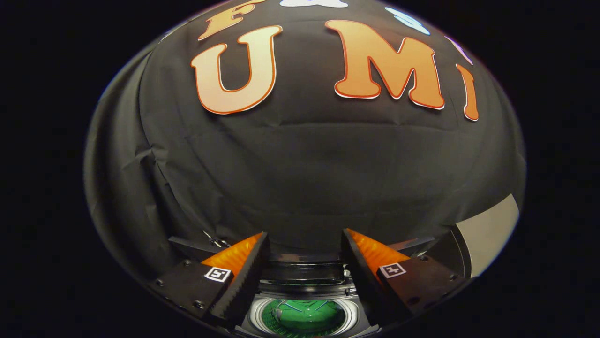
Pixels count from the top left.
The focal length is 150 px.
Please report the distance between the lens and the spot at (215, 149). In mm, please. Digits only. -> 379
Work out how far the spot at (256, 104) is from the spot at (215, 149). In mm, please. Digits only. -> 188
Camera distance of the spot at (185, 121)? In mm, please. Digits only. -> 336
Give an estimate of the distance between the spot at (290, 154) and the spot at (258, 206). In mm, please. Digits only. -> 232
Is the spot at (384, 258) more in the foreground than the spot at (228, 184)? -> yes
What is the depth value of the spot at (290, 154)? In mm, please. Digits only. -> 367
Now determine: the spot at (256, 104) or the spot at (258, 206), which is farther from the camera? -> spot at (258, 206)
